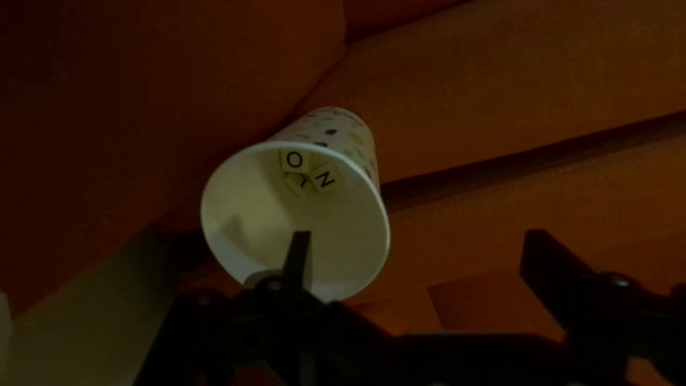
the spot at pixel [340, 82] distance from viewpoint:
27 cm
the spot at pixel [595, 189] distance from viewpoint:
27 cm
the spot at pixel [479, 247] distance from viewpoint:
30 cm
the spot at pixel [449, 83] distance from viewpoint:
25 cm
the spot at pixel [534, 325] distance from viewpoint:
55 cm
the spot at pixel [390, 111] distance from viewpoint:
26 cm
